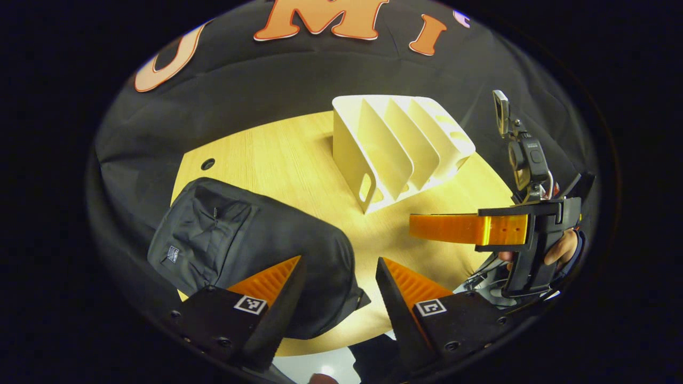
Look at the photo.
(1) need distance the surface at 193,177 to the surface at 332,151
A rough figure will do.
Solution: About 47 centimetres
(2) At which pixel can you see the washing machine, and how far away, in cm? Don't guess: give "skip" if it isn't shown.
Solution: skip
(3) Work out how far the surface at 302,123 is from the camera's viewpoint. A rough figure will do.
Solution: About 57 centimetres
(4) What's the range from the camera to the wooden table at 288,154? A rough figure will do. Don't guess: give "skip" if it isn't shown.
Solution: About 47 centimetres
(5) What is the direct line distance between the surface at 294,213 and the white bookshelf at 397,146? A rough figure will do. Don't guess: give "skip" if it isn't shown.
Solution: About 26 centimetres
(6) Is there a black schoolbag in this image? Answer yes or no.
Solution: Yes
